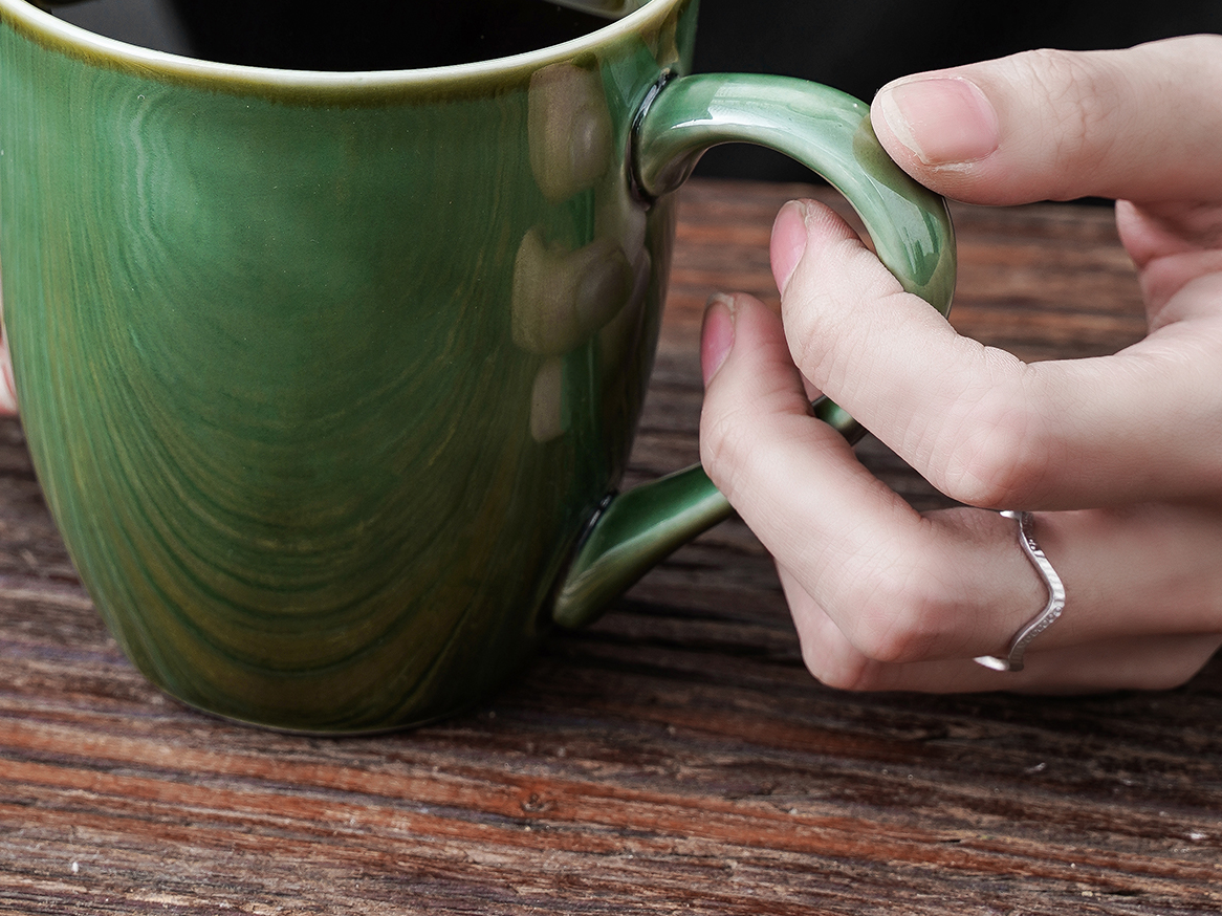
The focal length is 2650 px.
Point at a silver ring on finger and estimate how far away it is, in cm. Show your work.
Location: (1043, 613)
Edges: (1018, 670), (1031, 510)
Apparent span = √((1031 − 1018)² + (670 − 510)²) = 161 px
True span ≈ 2.0 cm
Distance from the camera = focal length × true span ÷ apparent span = 2650 × 2.0 ÷ 161 = 32.9 cm
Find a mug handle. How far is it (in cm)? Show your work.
Location: (658, 173)
Edges: (588, 622), (830, 93)
Apparent span = √((830 − 588)² + (622 − 93)²) = 582 px
True span ≈ 6.7 cm
Distance from the camera = focal length × true span ÷ apparent span = 2650 × 6.7 ÷ 582 = 30.5 cm
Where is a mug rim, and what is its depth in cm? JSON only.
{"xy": [298, 78], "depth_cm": 28.8}
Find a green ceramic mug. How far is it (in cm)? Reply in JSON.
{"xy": [364, 253], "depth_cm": 29.7}
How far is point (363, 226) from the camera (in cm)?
29.6
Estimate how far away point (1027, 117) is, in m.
0.316
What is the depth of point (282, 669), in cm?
33.0
